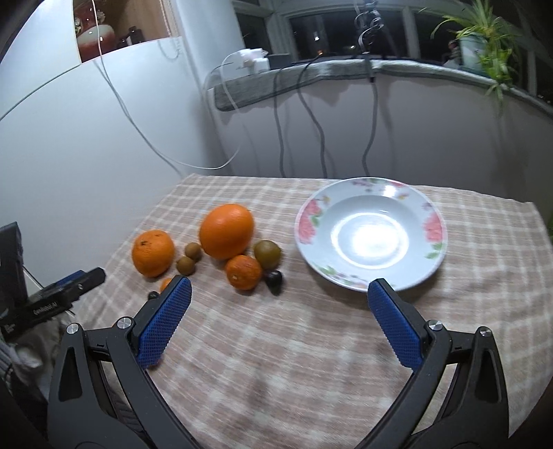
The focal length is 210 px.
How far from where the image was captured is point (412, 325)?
0.204ft

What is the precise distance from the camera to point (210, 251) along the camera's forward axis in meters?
0.249

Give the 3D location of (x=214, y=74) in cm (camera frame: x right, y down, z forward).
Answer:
(-19.5, -44.2, 52.5)

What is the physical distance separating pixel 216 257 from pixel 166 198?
288 millimetres

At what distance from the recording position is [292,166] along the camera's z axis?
59.4 centimetres

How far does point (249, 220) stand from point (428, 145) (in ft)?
1.440

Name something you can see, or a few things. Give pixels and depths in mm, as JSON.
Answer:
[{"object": "white flowered plate", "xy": [372, 233], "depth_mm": 243}]

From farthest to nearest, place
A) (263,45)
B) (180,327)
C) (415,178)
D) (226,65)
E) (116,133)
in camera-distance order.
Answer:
(263,45) > (226,65) > (415,178) > (116,133) > (180,327)

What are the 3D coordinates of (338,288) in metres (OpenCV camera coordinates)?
(0.063, 0.074, 0.208)

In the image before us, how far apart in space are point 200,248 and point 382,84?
0.467 meters

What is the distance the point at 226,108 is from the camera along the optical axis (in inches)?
20.35

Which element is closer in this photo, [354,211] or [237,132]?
[354,211]

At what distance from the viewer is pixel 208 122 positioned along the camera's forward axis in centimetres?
56.9

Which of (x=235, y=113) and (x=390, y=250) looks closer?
(x=390, y=250)

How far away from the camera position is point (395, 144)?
42.3 cm

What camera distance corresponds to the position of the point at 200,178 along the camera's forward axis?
1.567 feet

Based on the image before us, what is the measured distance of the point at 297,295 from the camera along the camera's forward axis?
0.213m

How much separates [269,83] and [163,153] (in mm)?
308
